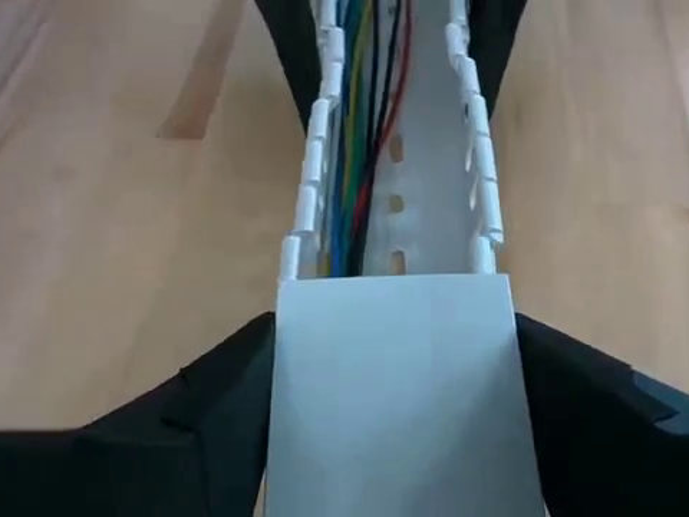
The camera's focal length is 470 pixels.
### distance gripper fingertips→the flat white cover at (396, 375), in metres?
0.017 m

